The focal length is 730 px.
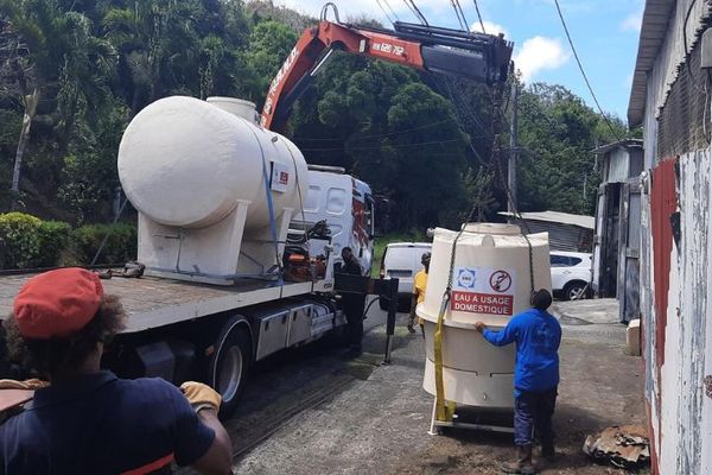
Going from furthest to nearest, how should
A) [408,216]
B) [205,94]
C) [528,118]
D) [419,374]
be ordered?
1. [528,118]
2. [408,216]
3. [205,94]
4. [419,374]

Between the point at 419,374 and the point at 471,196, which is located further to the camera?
the point at 471,196

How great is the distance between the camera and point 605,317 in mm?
15250

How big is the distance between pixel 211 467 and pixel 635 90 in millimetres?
13366

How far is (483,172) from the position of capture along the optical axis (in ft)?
124

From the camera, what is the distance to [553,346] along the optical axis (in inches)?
250

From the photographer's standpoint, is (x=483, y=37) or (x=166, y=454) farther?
(x=483, y=37)

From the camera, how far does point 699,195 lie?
10.3 ft

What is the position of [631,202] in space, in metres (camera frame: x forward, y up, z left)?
(14.58, 0.70, -5.49)

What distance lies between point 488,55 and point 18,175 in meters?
13.0

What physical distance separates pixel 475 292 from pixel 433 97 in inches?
1133

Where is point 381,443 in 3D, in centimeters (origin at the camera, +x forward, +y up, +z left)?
(672, -189, -23)

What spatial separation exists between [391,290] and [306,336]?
4.72ft

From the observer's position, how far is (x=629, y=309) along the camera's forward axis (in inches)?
563

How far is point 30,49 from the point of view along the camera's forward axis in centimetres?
1872

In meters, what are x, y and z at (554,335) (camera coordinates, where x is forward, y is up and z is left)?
(6.36, -0.85, -1.72)

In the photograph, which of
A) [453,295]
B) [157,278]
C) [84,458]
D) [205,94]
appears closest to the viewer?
[84,458]

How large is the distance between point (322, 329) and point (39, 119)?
54.1ft

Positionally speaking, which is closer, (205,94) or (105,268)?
(105,268)

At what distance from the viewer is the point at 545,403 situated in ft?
20.8

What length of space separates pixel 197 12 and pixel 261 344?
2265 cm

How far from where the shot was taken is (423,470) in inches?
242

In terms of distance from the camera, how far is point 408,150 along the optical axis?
111 ft
